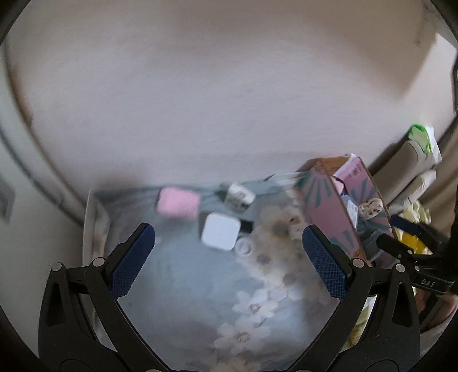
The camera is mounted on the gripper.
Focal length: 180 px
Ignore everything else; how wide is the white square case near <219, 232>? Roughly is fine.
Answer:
Close to 3 in.
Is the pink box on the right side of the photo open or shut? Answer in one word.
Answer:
Open
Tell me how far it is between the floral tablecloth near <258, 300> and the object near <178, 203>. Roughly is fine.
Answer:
approx 10 in
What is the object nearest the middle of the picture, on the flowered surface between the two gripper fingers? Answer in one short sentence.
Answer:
It is a small white square case with rounded corners.
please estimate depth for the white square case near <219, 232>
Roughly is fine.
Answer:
About 13 in from the camera.
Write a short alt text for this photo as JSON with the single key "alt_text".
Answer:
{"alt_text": "Wrist-camera view of a gripper's two dark fingers over a grey floral surface with several small items and a pink container."}
